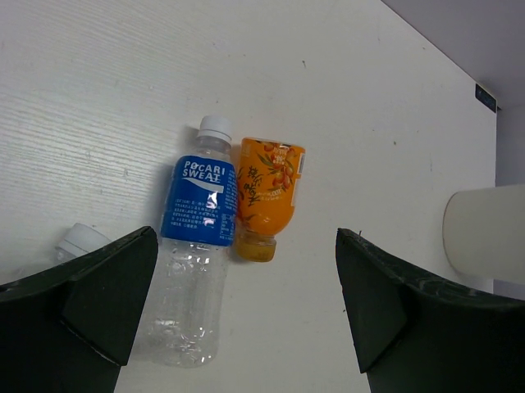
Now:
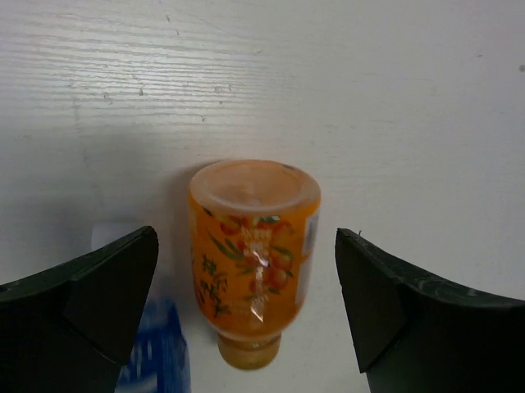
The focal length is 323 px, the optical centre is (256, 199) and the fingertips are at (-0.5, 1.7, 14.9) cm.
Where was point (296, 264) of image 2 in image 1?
[294, 177]
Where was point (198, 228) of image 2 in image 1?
[250, 153]
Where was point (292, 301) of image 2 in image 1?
[290, 203]
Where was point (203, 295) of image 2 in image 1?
[244, 193]
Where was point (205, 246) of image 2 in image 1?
[252, 162]
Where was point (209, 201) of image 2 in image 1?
[259, 138]
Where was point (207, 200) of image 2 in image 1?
[256, 138]
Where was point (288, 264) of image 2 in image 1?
[291, 174]
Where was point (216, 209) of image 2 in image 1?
[263, 139]
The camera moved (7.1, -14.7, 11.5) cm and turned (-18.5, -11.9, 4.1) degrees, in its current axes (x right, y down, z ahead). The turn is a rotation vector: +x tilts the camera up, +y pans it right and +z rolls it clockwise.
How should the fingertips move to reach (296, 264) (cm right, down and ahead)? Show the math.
Match in image 1: (294, 177)
Lens distortion: small
With the camera's turn undone = (294, 177) rotated by (18.5, 11.9, -4.1) degrees = (366, 56)
Disparity in y = 56 - 264 = -208 px
Pixels from centre = 56 - 199 = -143 px
Depth = (focal length * move down - pixels from centre * move ahead) / disparity = (323 * (-14.7) - (-143) * 11.5) / (-208) = (-4748.1 - (-1644.5)) / (-208) = -3103.6 / (-208) = 14.9 cm
Right of the camera = (x - centre x) * depth / focal length = (296 - 256) * 14.9 / 323 = 1.8 cm
Down from the camera = (y - centre y) * depth / focal length = (264 - 199) * 14.9 / 323 = 3.0 cm
Offset = (right, down, depth) - fingertips = (1.8, 3.0, 14.9) - (-0.5, 1.7, 14.9) = (2.3, 1.3, 0.0) cm
Is that point where the fingertips would close? maybe
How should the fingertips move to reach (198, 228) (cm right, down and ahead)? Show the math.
Match in image 1: (250, 153)
Lens distortion: small
With the camera's turn undone = (250, 153) rotated by (18.5, 11.9, -4.1) degrees = (314, 33)
Disparity in y = 33 - 228 = -195 px
Pixels from centre = 33 - 199 = -166 px
Depth = (focal length * move down - pixels from centre * move ahead) / disparity = (323 * (-14.7) - (-166) * 11.5) / (-195) = (-4748.1 - (-1909)) / (-195) = -2839.1 / (-195) = 14.6 cm
Right of the camera = (x - centre x) * depth / focal length = (198 - 256) * 14.6 / 323 = -2.6 cm
Down from the camera = (y - centre y) * depth / focal length = (228 - 199) * 14.6 / 323 = 1.3 cm
Offset = (right, down, depth) - fingertips = (-2.6, 1.3, 14.6) - (-0.5, 1.7, 14.9) = (-2.1, -0.4, -0.3) cm
Is that point where the fingertips would close? maybe
